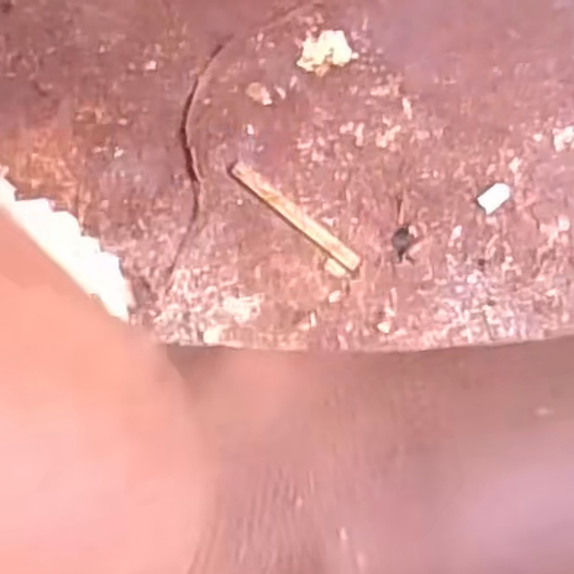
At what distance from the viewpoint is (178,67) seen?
4.421ft

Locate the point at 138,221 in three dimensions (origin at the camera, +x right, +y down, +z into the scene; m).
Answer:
(-0.228, -0.101, 1.329)

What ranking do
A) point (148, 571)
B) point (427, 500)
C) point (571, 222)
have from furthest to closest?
point (571, 222)
point (427, 500)
point (148, 571)

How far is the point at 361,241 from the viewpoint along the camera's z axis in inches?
51.98

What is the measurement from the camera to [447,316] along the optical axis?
1.30 m

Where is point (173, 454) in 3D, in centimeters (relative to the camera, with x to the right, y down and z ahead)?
(-1.9, 2.8, 14.7)

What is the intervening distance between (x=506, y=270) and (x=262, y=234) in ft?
1.22

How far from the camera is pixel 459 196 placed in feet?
4.33

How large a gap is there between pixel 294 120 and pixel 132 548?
1.24 meters

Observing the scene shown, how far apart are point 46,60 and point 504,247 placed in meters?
0.77

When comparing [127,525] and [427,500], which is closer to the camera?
[127,525]

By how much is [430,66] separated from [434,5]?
0.352ft

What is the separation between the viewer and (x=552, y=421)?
16.7 cm

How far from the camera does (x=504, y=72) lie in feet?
4.35

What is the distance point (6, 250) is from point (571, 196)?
1268 millimetres

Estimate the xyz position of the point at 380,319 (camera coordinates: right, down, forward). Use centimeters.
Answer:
(13.9, 4.7, 130.0)

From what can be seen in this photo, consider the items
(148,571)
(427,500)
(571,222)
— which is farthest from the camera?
(571,222)

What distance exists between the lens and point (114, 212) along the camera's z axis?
52.49 inches

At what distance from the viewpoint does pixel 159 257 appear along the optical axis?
1.32 meters

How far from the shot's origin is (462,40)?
1.35 m

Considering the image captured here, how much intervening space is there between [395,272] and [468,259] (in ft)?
0.37

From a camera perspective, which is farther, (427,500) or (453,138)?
(453,138)
